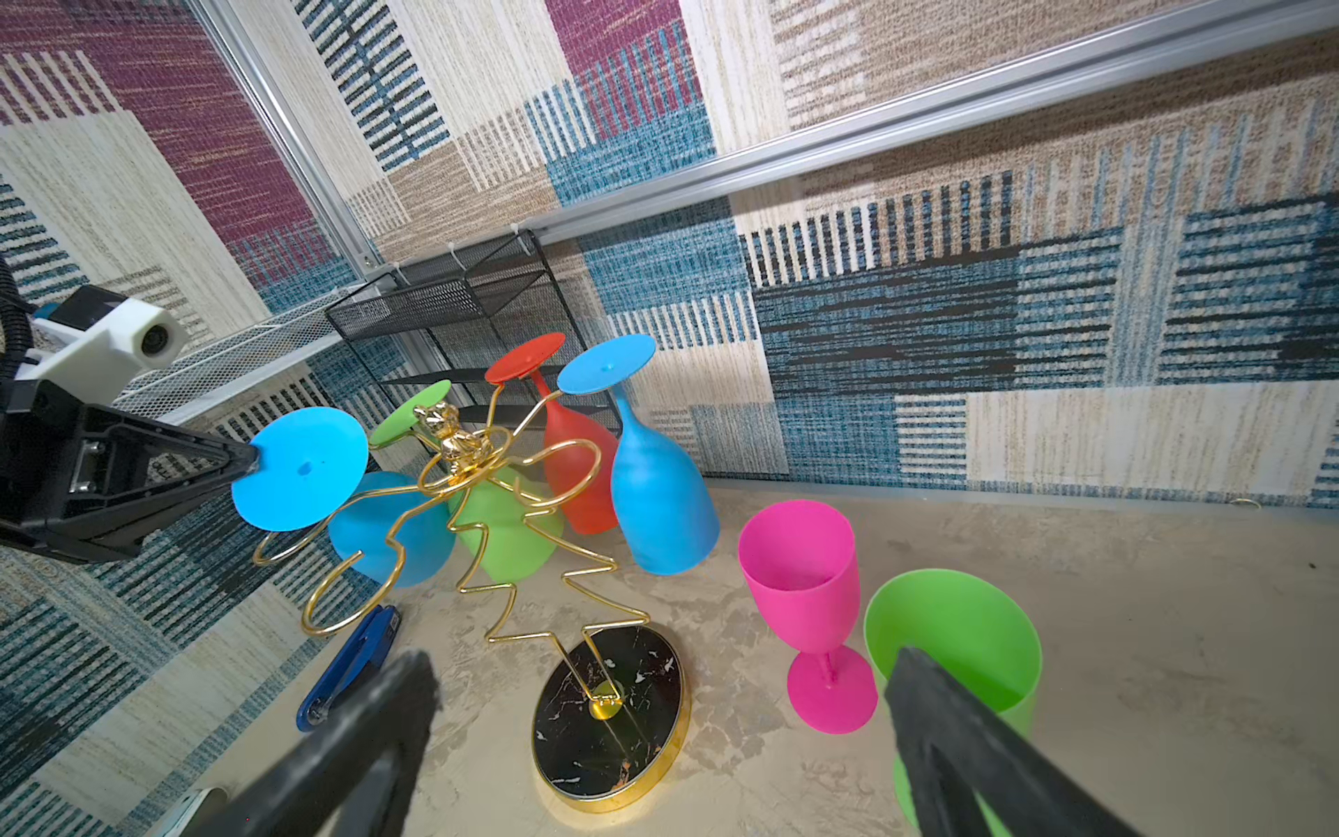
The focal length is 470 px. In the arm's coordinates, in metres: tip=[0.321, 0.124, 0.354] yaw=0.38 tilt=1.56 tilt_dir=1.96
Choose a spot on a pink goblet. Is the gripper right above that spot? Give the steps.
Pink goblet: pixel (797, 542)
Going straight down, the gripper lands: below the picture
Gap right in the picture ~ 0.053 m
Gap up in the picture ~ 0.233 m
Picture right, in the arm's axes = (cos(yaw), sin(yaw)) = (cos(0.38), sin(0.38)) = (0.929, 0.371)
Picture up, in the arm's axes = (-sin(yaw), cos(yaw)) = (-0.371, 0.929)
Move = gap right * picture right + gap up * picture up = 0.053 * (0.929, 0.371) + 0.233 * (-0.371, 0.929) = (-0.037, 0.236) m
New position = tip + move = (0.321, 0.124) + (-0.037, 0.236) = (0.284, 0.360) m
Distance to move = sqrt((-0.037)**2 + 0.236**2) = 0.239 m
Lined up (within 0.02 m)? 0.239 >= 0.02, so no
